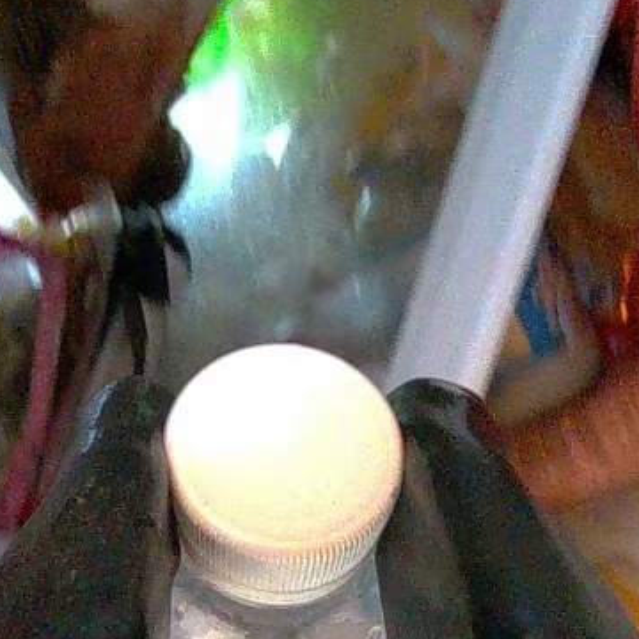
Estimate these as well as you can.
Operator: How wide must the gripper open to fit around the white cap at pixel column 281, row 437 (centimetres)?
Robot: 2.6 cm
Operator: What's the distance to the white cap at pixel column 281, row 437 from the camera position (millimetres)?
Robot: 85 mm
